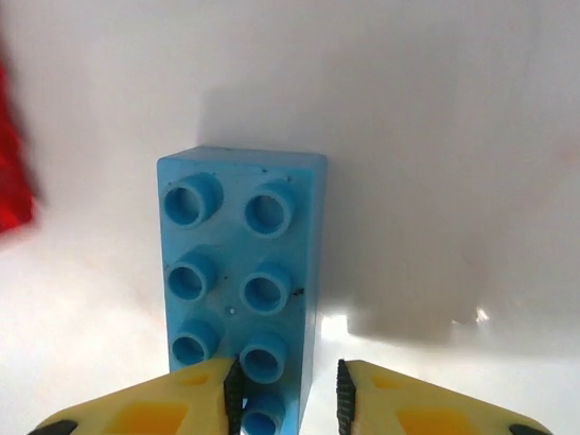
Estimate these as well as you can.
> What's the distance to pixel [152, 218] from the camera position? Round it.
About 11 cm from the camera.
> What's the distance from my viewpoint to pixel [279, 246]? Round it.
8 cm from the camera.
> Could you work out the distance between pixel [62, 264] and pixel [321, 417]? Round it.
Looks like 9 cm.
> How far is pixel [321, 417] from where the picture was taken? Round it.
It's 11 cm away.
